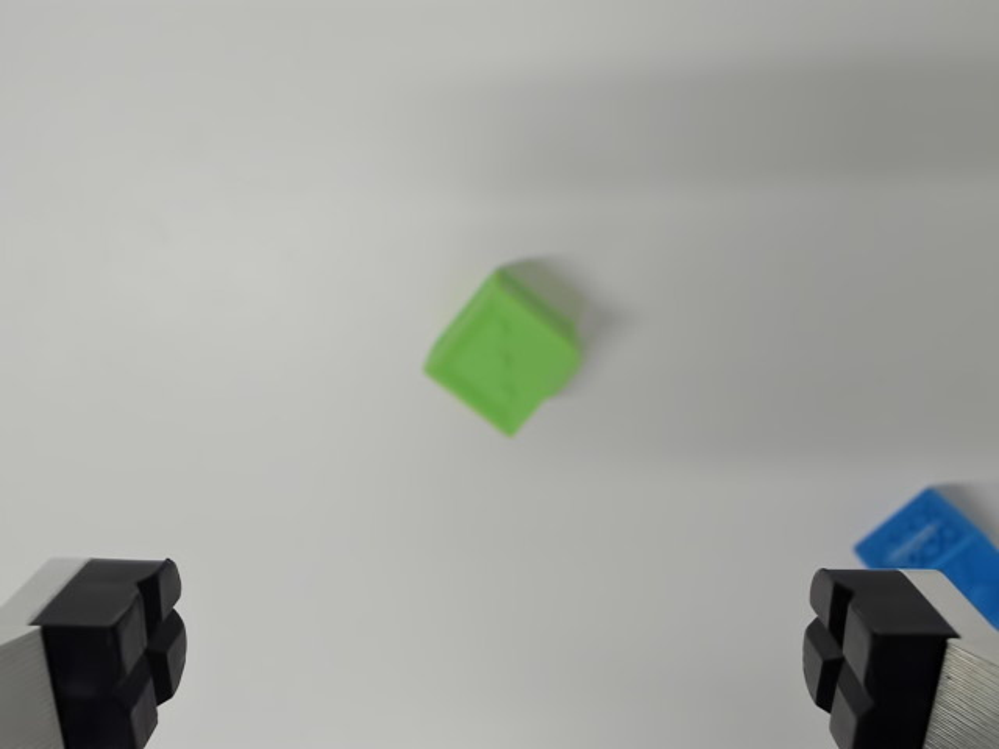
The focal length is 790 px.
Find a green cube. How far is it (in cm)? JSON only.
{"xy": [508, 351], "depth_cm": 36.8}
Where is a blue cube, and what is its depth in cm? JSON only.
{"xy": [937, 539], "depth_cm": 40.0}
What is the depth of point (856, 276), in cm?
40.3
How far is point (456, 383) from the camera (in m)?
0.37
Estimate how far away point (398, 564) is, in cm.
45.4
